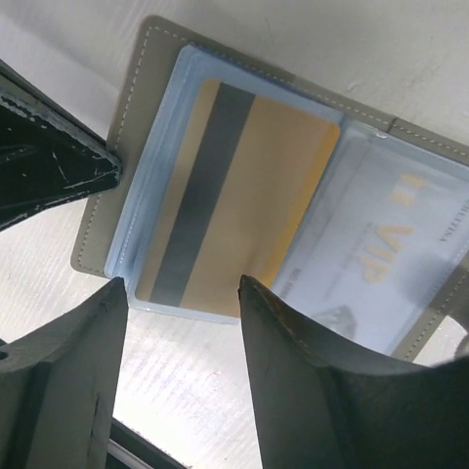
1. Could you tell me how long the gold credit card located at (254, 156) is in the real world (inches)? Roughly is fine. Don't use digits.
Four inches
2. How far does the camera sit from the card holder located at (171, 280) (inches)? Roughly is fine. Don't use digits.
Six inches
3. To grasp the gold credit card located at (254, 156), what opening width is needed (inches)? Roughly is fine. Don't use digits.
Two inches
